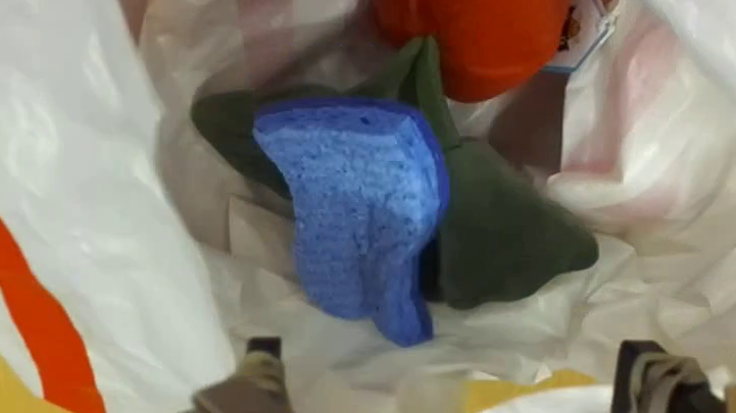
- When you look at this picture and think about how far things are from the camera, which would you say is nearer, point (291, 257) or the bag at pixel (85, 165)?
- The bag at pixel (85, 165) is closer.
- From the camera's point of view, which is nearer: point (47, 240) or point (537, 5)?
- Going with point (47, 240).
- Estimate depth: point (679, 148).
- Somewhere near 11.6 inches.
- Which of point (206, 101) and point (554, 36) is at the front, depth-wise?
- Point (554, 36) is closest.
- What's the distance from my viewpoint to point (255, 263)?
- Roughly 13.5 inches from the viewpoint.
